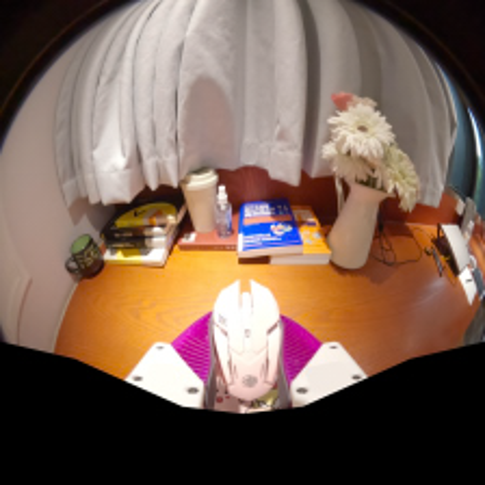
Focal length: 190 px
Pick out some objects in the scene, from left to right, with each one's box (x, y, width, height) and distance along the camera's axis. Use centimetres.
- dark green mug: [65, 234, 39, 43]; 36.7 cm
- black book: [104, 236, 63, 13]; 45.2 cm
- red book: [178, 212, 60, 39]; 48.8 cm
- clear spray bottle: [217, 186, 15, 52]; 43.0 cm
- blue book: [238, 199, 65, 59]; 46.0 cm
- yellow book: [271, 206, 60, 58]; 42.3 cm
- white flower: [323, 141, 49, 41]; 27.2 cm
- white vase: [327, 184, 65, 84]; 38.3 cm
- white flower: [329, 104, 65, 56]; 21.3 cm
- pink flower: [331, 93, 24, 17]; 23.0 cm

